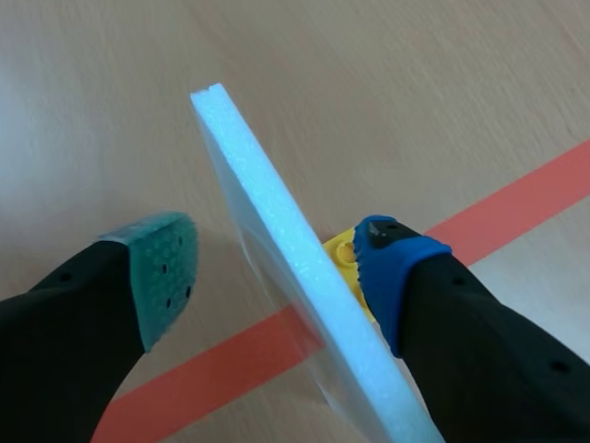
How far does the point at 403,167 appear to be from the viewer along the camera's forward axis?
174 millimetres

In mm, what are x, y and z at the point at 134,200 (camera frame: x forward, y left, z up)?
(173, 63, 8)

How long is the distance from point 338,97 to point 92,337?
131 millimetres

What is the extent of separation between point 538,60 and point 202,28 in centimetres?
14.9

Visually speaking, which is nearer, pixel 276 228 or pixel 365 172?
pixel 276 228

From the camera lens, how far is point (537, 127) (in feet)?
0.58

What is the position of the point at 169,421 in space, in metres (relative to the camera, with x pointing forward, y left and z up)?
(0.152, 0.044, -0.070)

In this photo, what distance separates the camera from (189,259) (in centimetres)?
14.0

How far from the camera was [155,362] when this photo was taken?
15.7cm

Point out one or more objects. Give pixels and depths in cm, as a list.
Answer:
- small yellow block [343,254]: 16.2 cm
- white foam card [276,223]: 7.5 cm

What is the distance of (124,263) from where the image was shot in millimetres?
108

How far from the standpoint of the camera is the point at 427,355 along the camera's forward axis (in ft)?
0.34

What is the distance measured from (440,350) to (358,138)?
10.3cm

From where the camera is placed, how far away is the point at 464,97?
0.592 feet

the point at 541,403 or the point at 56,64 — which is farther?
the point at 56,64

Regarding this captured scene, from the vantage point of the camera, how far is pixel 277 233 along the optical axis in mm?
75

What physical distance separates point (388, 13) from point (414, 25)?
0.01 meters
